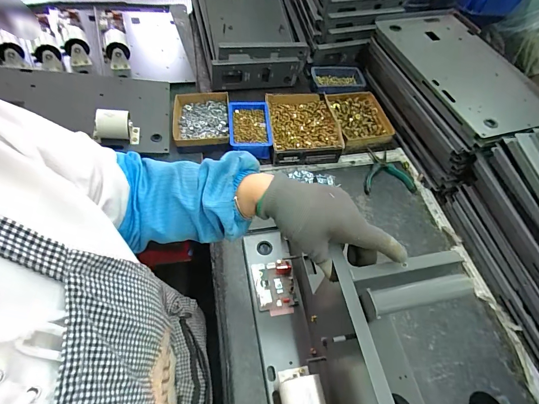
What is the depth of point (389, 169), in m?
0.762
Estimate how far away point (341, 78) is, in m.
0.900
